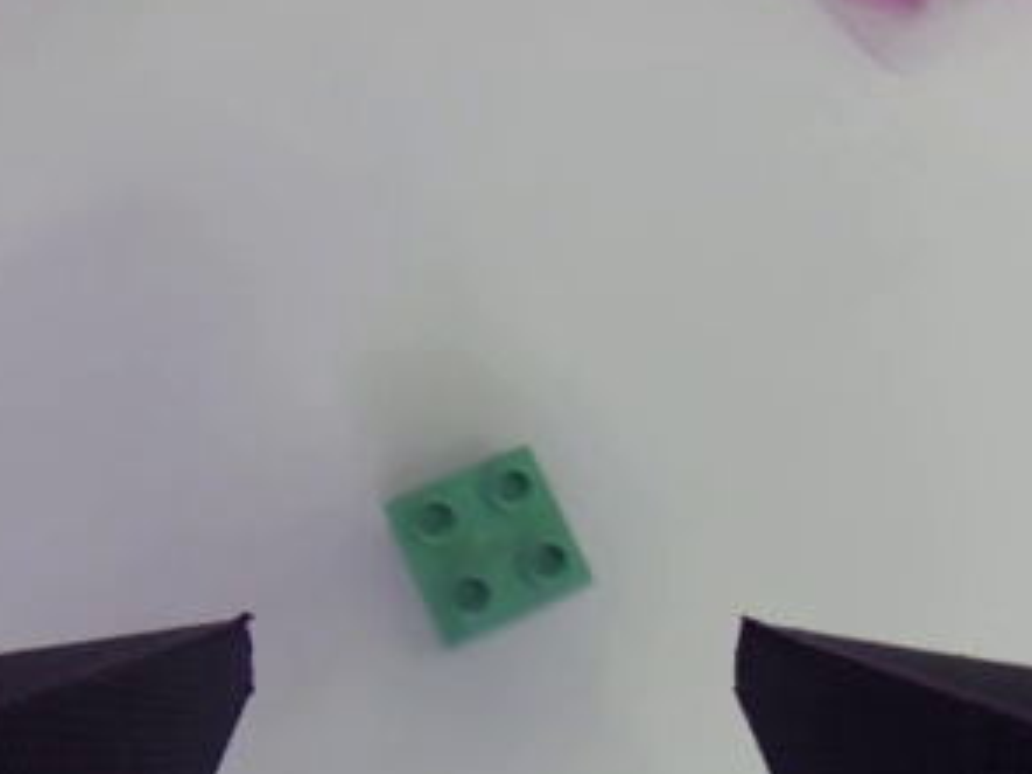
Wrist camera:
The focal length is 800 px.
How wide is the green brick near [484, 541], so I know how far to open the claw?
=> 3.2 centimetres
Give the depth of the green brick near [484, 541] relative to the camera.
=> 15.9 centimetres
